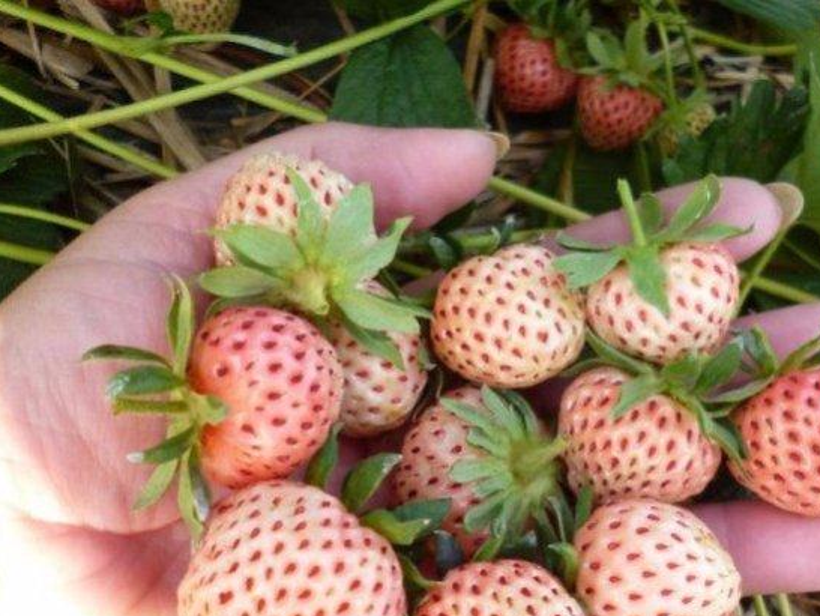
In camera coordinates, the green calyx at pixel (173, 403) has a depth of 295 millimetres.
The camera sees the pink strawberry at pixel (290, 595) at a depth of 288 millimetres.
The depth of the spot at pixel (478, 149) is 359 millimetres.
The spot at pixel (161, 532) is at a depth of 337 millimetres.
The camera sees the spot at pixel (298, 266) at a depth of 304 millimetres.
